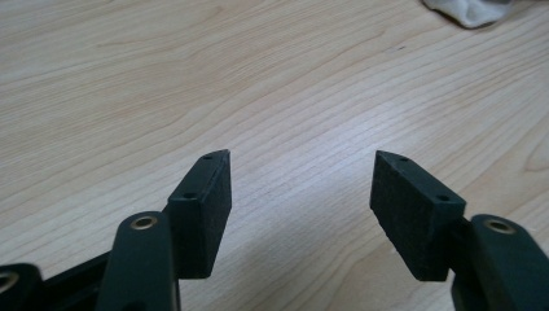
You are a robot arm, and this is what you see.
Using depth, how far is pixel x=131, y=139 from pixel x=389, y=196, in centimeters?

14.0

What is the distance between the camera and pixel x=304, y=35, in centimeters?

21.0

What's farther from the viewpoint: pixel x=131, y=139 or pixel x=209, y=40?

pixel x=209, y=40

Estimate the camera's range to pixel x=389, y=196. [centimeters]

9.0

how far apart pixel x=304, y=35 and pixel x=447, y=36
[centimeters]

10.6

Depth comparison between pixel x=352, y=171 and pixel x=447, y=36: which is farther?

pixel x=447, y=36

